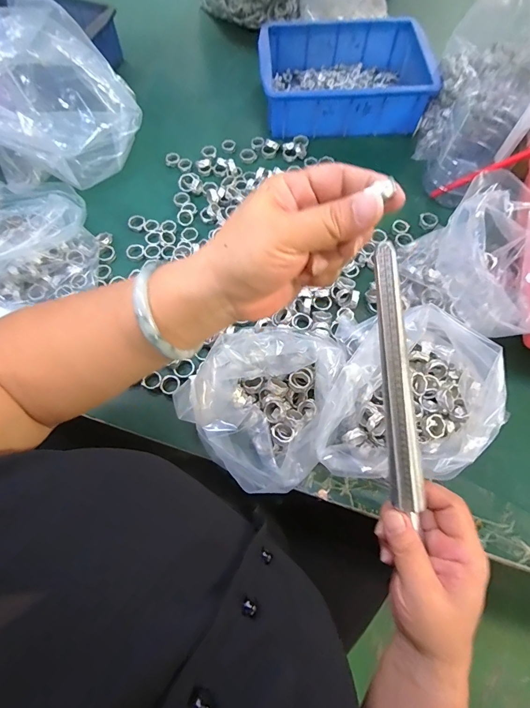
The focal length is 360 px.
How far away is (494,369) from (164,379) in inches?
12.04

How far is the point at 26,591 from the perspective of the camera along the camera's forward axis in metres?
0.149

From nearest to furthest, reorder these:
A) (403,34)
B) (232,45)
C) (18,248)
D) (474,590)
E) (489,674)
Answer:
(474,590)
(18,248)
(403,34)
(232,45)
(489,674)

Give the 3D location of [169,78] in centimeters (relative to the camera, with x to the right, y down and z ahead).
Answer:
(-16.2, -46.8, 61.4)

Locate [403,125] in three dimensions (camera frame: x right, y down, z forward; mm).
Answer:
(206, -338, 534)

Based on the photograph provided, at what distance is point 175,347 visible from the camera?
239 millimetres

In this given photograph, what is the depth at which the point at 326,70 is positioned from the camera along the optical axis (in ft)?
1.910

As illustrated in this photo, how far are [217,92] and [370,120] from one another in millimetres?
265

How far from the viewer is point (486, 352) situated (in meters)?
0.284

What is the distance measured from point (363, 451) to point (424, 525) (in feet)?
0.255

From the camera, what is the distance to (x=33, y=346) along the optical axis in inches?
9.56

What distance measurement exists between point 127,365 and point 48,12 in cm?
45.0

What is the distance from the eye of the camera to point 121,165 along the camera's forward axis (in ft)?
1.673

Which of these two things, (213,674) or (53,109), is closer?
(213,674)

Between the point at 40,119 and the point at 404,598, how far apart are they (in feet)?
1.971

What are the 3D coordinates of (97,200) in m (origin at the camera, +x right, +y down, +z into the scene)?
(-0.225, -0.205, 0.484)

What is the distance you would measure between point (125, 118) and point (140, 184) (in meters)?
0.079

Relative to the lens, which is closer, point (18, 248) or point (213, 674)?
point (213, 674)

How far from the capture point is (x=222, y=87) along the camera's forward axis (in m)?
0.613

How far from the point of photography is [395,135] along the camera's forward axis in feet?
1.828

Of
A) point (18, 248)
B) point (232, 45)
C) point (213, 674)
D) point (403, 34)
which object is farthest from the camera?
point (232, 45)

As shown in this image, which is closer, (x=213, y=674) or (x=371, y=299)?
(x=213, y=674)

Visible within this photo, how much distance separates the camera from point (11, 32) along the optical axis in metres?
0.417
